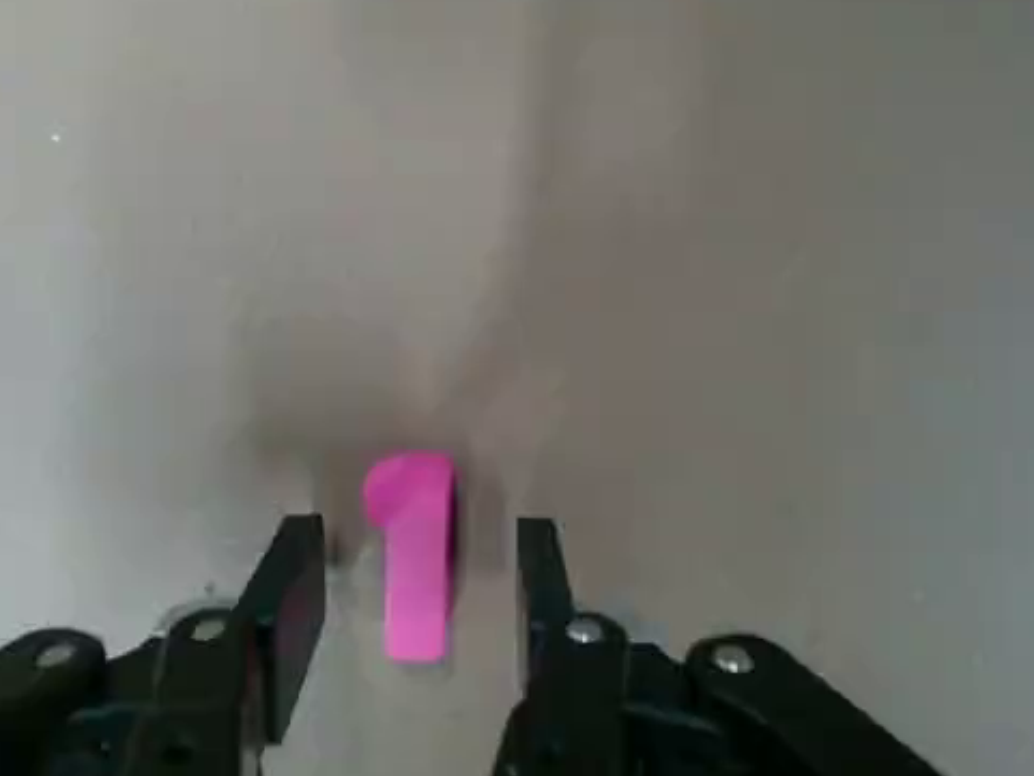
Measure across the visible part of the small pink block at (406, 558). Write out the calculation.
Physical size ≈ 4.0 cm
Endpoints: (403, 661), (410, 452)
Size in the image = √((410 - 403)² + (661 - 452)²) = 209 px
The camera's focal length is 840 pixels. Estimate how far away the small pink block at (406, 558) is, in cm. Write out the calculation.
Distance = focal length × physical size / size in the image = 840 × 4.0 / 209 = 16.1 cm
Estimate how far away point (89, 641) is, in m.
0.11
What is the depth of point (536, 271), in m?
0.16
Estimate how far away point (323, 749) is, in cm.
17.3
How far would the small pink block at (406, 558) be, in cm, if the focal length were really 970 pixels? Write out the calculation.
Distance = focal length × physical size / size in the image = 970 × 4.0 / 209 = 18.6 cm
